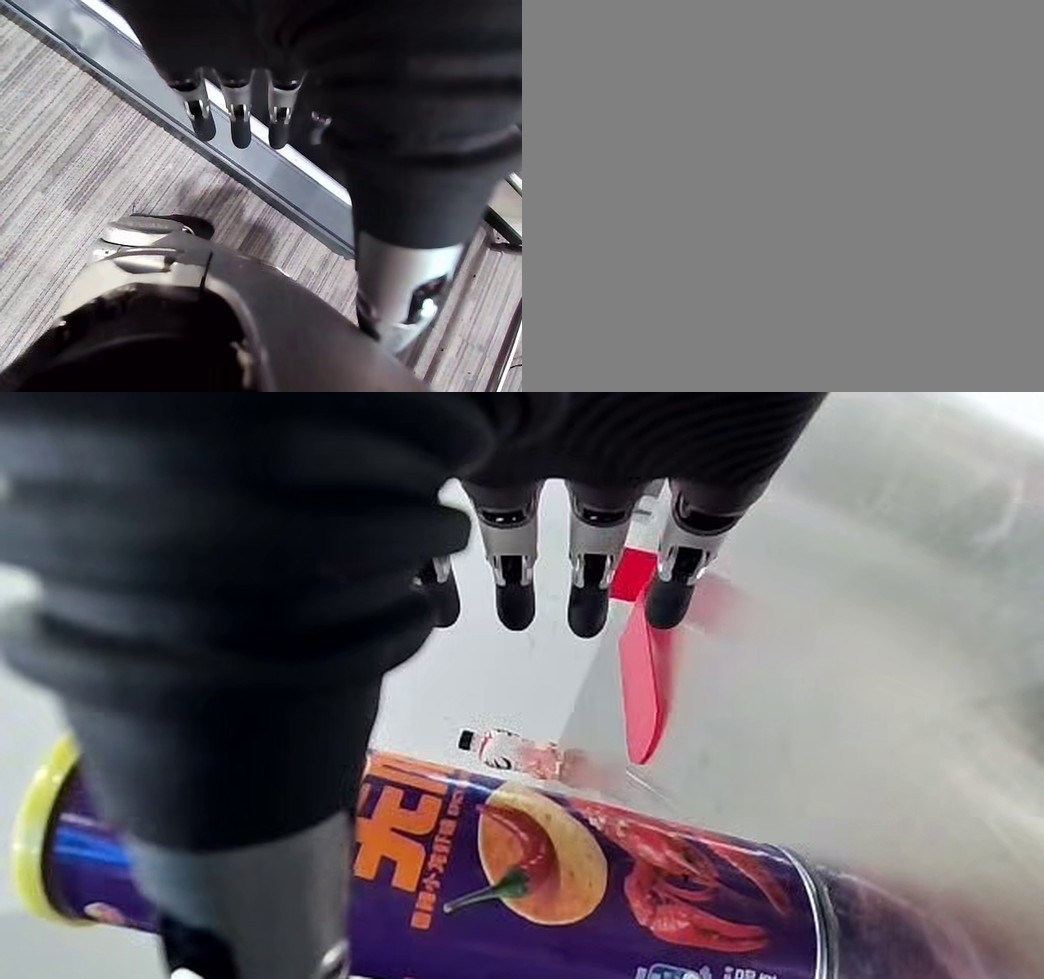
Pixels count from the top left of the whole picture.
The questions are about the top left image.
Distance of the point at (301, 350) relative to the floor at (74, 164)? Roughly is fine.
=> Roughly 62 cm in a straight line.
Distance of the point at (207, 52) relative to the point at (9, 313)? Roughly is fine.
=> Roughly 68 cm in a straight line.
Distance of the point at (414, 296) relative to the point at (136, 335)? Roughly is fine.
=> Roughly 11 cm in a straight line.
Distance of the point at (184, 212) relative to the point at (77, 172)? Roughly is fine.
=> Roughly 23 cm in a straight line.
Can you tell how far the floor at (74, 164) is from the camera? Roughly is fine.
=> The floor at (74, 164) sits about 52 cm away.
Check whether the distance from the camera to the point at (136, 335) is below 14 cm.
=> yes
